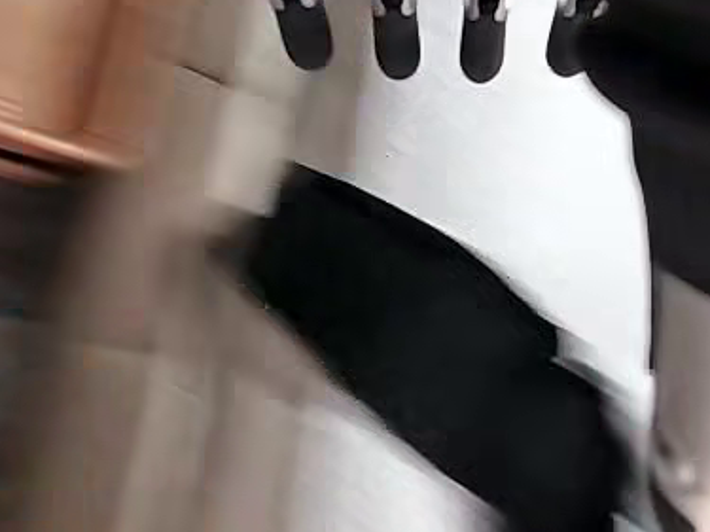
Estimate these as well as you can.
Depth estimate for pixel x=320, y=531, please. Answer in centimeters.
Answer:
roughly 41.8 cm
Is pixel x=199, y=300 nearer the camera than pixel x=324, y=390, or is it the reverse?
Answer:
pixel x=324, y=390
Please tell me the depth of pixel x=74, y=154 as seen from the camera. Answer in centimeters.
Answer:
roughly 52.3 cm
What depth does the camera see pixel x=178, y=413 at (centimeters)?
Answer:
roughly 50.6 cm
